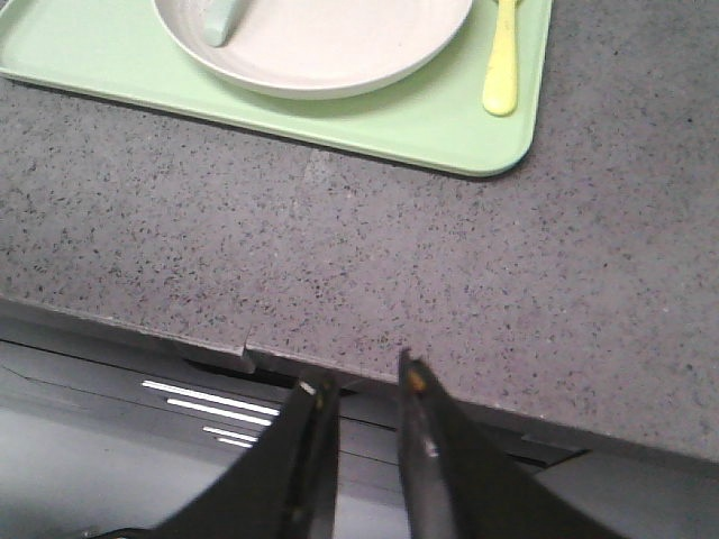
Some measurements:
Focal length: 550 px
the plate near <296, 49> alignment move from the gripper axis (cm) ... left: 4.7 and up: 7.0
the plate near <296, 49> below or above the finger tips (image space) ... above
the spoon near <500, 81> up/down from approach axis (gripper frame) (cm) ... up: 5.0
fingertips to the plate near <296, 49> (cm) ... 32.5
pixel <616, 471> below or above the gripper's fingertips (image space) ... below
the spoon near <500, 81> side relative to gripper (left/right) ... right
